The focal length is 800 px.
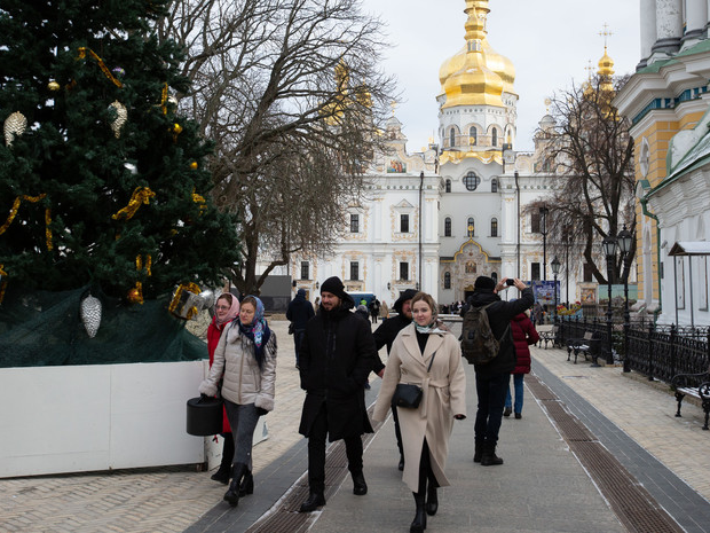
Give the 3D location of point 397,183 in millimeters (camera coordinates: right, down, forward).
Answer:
(3980, -7618, 74144)

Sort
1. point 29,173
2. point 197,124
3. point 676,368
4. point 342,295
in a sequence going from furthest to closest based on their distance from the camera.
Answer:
point 676,368 > point 197,124 > point 29,173 > point 342,295

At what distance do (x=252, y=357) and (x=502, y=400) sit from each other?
8.57 feet

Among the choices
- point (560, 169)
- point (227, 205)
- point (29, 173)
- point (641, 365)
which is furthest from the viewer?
point (560, 169)

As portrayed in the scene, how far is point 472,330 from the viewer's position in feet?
25.6

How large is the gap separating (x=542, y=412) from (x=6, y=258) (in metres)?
7.64

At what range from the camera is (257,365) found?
658 centimetres

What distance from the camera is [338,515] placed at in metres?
6.06

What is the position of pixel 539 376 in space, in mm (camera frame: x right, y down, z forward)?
(4110, 2444, 17669)

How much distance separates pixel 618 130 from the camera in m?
39.1

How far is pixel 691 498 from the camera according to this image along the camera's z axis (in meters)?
6.50

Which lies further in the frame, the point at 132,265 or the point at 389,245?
the point at 389,245

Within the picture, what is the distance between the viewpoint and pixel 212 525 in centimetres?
581

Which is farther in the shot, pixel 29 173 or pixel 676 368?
pixel 676 368

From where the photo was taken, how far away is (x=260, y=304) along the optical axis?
6635 mm

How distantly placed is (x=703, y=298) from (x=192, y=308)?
16.4 m

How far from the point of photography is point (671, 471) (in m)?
7.52

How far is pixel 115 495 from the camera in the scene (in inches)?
263

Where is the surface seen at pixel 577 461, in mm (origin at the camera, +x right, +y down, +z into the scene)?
(2249, 1967, 8011)

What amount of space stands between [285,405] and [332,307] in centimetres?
680

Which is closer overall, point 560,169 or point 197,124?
point 197,124

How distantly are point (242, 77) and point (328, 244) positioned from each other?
6.46 meters

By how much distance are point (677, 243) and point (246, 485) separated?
41.9 ft
